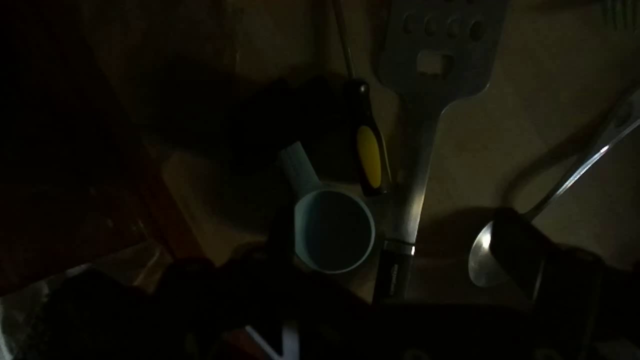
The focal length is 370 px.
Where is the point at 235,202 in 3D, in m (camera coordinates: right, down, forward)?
(-0.082, 0.020, 0.347)

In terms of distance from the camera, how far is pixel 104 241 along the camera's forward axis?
197 millimetres

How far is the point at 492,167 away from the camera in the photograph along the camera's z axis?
295 millimetres

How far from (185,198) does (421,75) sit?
0.245 metres

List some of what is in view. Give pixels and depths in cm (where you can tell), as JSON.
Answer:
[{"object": "broad slotted metal spatula", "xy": [419, 165], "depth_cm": 30.4}, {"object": "round turquoise measuring cup", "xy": [335, 232]}, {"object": "slim screwdriver", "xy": [369, 155], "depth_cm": 28.5}]

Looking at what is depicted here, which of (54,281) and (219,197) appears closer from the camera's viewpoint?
(54,281)

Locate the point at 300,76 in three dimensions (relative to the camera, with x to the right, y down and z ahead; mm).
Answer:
(-20, -91, 319)

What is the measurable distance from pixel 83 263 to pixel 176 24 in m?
0.235

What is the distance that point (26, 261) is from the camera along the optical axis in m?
0.205

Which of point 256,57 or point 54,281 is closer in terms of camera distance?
point 54,281

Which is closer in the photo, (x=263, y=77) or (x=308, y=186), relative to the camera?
(x=308, y=186)

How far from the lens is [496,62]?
0.285 m

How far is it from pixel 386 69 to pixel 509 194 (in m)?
0.142

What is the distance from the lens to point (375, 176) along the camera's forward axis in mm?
286

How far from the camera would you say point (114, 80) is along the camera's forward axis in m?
0.356

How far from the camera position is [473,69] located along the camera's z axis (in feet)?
0.940

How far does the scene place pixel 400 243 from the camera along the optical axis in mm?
289

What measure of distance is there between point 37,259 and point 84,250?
3.0 centimetres
